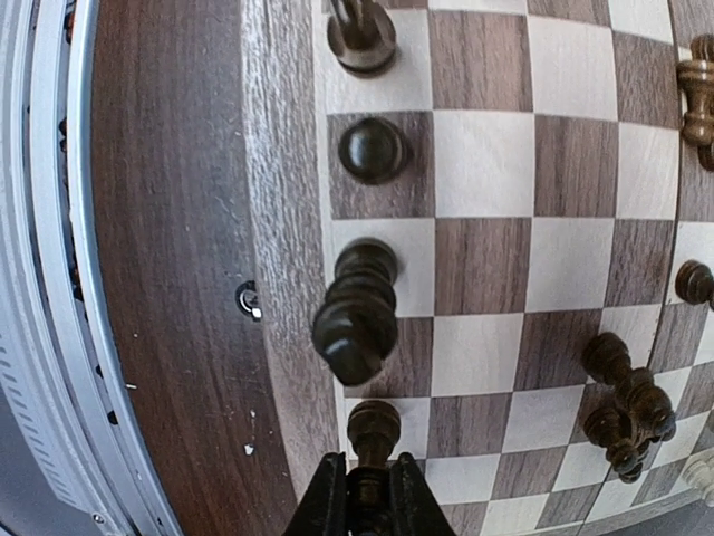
Which is farther out, point (215, 511) or point (230, 171)?
[A] point (215, 511)
[B] point (230, 171)
Answer:
[A] point (215, 511)
Point (184, 313) nearer to the lens than the dark pawn at (372, 424)?
[A] Yes
[B] No
Answer:
[B] No
Range to point (87, 305)?
[A] 150 millimetres
[B] 250 millimetres
[C] 90 millimetres
[D] 54 millimetres
Answer:
[A] 150 millimetres
depth from camera for point (517, 266)
[A] 108 millimetres
[B] 278 millimetres
[C] 445 millimetres
[D] 174 millimetres
Answer:
[A] 108 millimetres
what is distance of point (511, 338) to the camera
[A] 376 millimetres
[B] 64 millimetres
[C] 208 millimetres
[D] 115 millimetres
Answer:
[D] 115 millimetres
Give me the range from the camera to point (601, 329).
[A] 112 millimetres
[B] 52 millimetres
Answer:
[A] 112 millimetres
